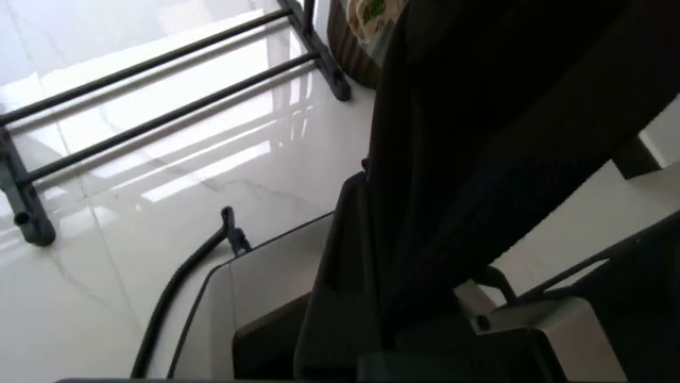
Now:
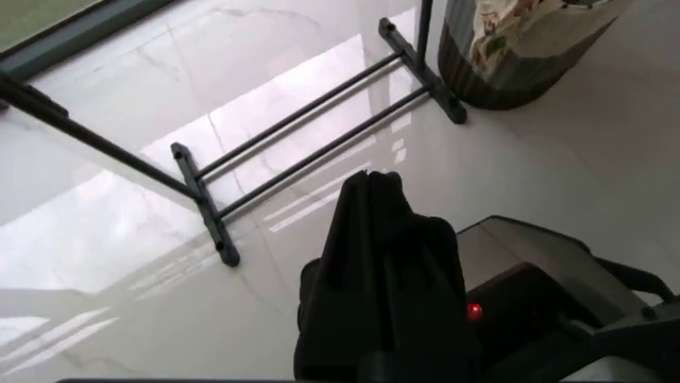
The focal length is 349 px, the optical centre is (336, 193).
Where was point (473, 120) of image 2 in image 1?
[357, 98]
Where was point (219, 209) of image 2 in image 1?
[29, 169]
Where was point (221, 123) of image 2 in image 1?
[44, 56]
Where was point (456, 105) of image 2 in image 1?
[340, 79]
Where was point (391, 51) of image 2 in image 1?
[278, 7]
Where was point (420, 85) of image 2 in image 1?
[305, 51]
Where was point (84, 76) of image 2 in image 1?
out of view
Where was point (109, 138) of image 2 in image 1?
out of view
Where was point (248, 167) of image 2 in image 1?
[80, 120]
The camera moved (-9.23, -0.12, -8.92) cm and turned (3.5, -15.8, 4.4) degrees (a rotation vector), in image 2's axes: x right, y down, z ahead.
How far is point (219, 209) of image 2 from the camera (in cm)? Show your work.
In image 1: (29, 169)
Lens distortion: small
Without the rotation = (29, 169) rotated by (-3.5, 15.8, -4.4) degrees = (169, 209)
Disparity in x = 169 − 219 = -50 px
Pixels from centre = 169 − 336 = -167 px
Depth = (focal length × move right − pixels from centre × move ahead) ÷ disparity = (349 × (-9.23) − (-167) × (-8.92)) ÷ (-50) = (-3221.27 − 1489.64) ÷ (-50) = -4710.91 ÷ (-50) = 94.2 cm
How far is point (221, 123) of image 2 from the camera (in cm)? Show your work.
In image 1: (44, 56)
Lens distortion: small
Without the rotation = (44, 56) rotated by (-3.5, 15.8, -4.4) degrees = (176, 115)
Disparity in x = 176 − 221 = -45 px
Pixels from centre = 176 − 336 = -160 px
Depth = (focal length × move right − pixels from centre × move ahead) ÷ disparity = (349 × (-9.23) − (-160) × (-8.92)) ÷ (-45) = (-3221.27 − 1427.2) ÷ (-45) = -4648.47 ÷ (-45) = 103.3 cm
